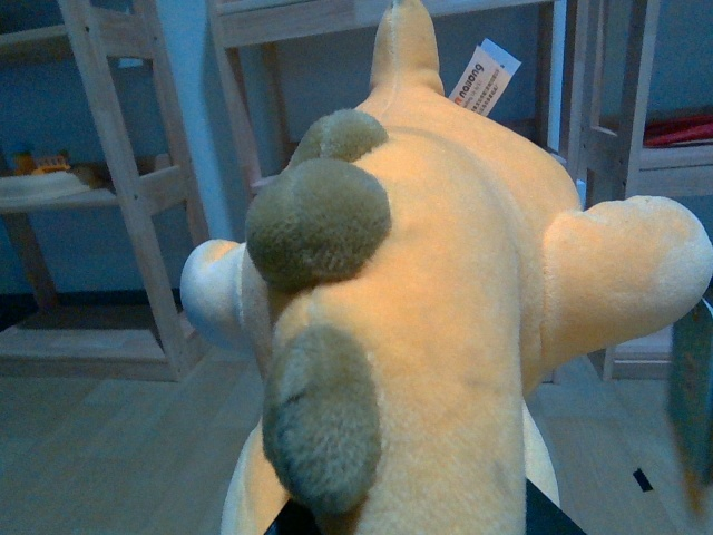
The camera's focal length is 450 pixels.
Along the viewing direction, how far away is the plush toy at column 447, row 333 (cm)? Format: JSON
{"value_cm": 7.2}

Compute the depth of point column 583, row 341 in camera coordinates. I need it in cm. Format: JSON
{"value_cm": 12.6}

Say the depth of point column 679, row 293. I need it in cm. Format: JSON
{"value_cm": 12.0}

